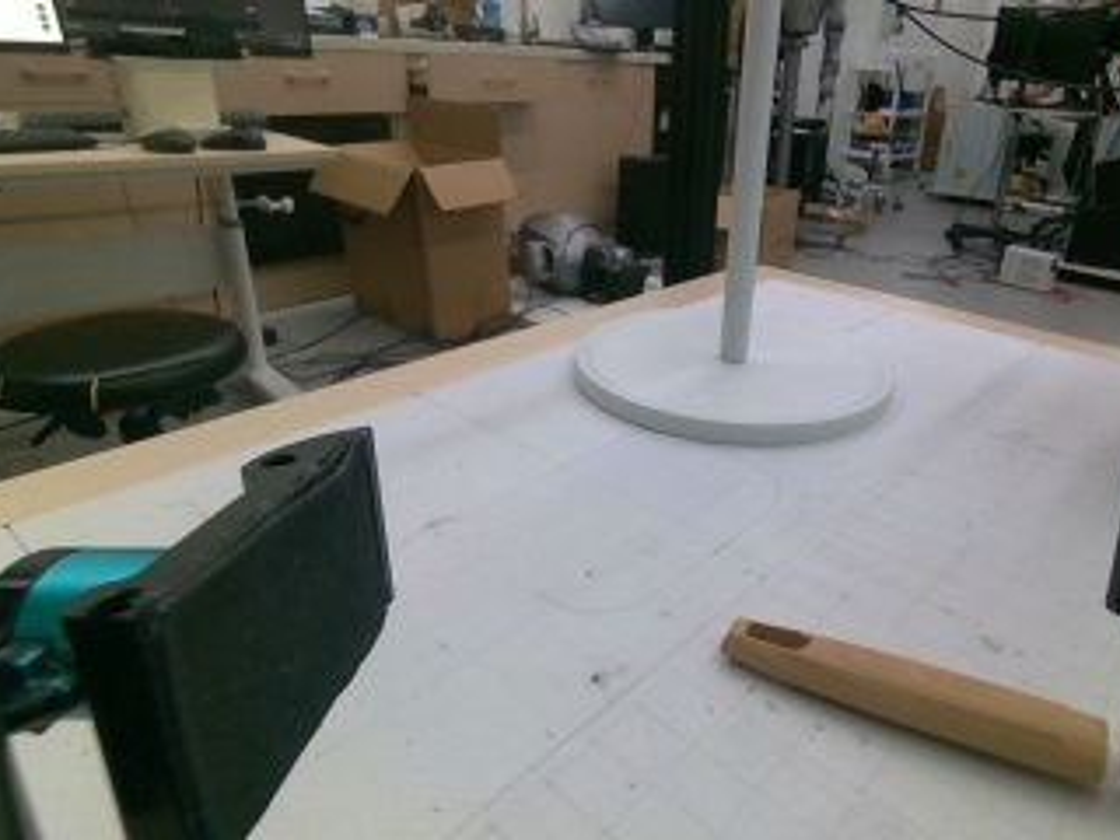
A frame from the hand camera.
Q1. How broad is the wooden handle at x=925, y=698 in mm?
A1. Roughly 20 millimeters

